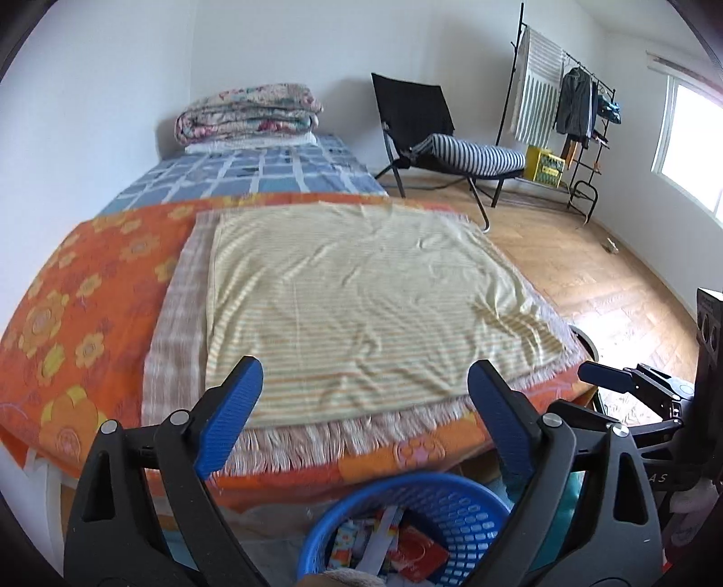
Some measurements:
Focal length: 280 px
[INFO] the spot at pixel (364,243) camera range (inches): 19.7
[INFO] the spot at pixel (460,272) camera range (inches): 18.9
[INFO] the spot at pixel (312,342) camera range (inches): 12.4
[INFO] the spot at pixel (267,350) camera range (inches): 11.7
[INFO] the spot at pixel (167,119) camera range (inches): 40.1
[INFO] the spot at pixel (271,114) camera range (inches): 43.7
